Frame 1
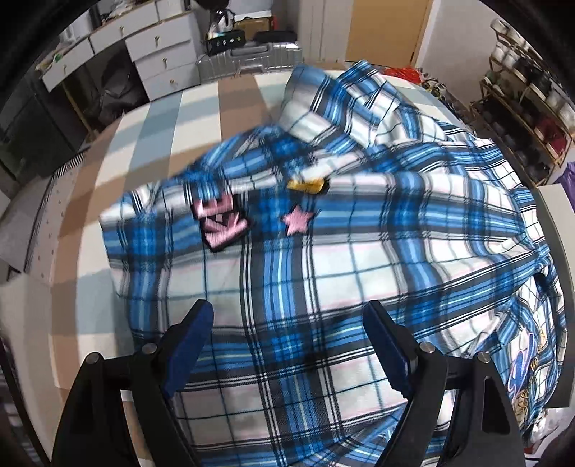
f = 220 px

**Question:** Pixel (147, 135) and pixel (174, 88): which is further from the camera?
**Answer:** Pixel (174, 88)

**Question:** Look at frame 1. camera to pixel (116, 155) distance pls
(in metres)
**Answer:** 0.227 m

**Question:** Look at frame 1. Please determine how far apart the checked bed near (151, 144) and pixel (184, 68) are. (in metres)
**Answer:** 0.980 m

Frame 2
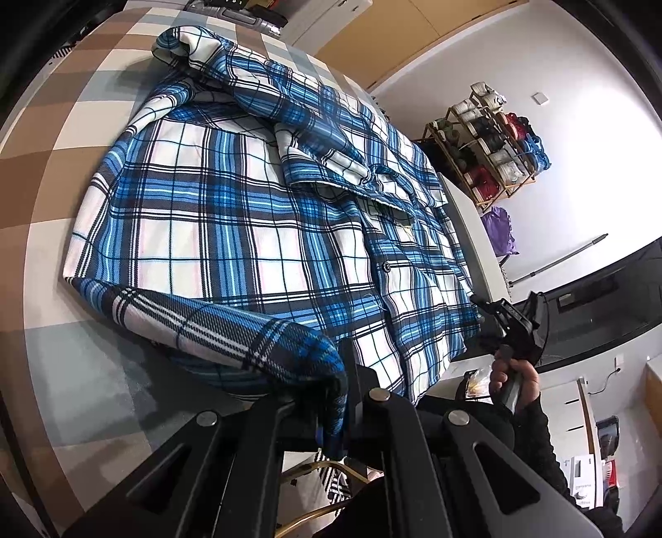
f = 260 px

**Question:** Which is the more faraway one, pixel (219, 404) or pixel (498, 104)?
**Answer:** Pixel (498, 104)

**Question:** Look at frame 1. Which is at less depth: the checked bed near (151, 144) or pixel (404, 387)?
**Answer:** Pixel (404, 387)

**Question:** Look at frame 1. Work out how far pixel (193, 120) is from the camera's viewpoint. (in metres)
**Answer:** 0.246 m

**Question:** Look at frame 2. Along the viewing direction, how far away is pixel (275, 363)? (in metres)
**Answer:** 0.083 m

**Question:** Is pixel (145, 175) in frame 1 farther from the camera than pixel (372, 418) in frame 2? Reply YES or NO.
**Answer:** YES

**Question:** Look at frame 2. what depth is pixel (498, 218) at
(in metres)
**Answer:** 1.109 m

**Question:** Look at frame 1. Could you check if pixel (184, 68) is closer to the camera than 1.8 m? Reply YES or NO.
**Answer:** YES

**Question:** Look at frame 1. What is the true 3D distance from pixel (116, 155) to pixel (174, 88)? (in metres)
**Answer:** 1.003 m

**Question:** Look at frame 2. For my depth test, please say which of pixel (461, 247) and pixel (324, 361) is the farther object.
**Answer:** Pixel (461, 247)

